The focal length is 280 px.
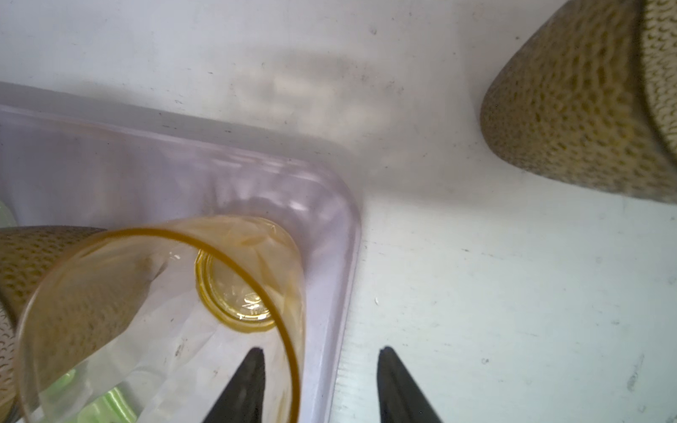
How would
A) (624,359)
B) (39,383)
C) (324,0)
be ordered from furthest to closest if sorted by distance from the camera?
(624,359), (324,0), (39,383)

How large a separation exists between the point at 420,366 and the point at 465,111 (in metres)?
0.140

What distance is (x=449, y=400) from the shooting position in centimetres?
18.0

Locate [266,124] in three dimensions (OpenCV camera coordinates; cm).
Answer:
(-4.1, -4.6, 15.7)

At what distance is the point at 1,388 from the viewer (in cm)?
9.1

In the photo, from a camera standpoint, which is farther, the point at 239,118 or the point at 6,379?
the point at 239,118

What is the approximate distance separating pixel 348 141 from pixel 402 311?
97 millimetres

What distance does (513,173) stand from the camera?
161 mm

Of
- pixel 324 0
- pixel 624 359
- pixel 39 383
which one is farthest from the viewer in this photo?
pixel 624 359

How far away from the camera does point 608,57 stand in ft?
0.232

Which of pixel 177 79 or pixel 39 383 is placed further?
pixel 177 79

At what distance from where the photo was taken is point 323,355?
6.84 inches

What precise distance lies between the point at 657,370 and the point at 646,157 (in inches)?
6.94

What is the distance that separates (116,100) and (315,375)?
19.2 centimetres

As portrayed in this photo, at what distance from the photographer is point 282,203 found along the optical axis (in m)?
0.162

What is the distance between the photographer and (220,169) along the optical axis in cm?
15.8

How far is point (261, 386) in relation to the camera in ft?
0.302

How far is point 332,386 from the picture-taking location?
171 millimetres

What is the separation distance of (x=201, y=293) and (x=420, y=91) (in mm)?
165

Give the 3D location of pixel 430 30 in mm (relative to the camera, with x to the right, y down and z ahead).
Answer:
(48, -91, 151)

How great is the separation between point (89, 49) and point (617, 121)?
0.234m

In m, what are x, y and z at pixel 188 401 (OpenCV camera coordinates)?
(-0.096, 0.112, 0.180)

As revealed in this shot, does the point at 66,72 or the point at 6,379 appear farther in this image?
the point at 66,72
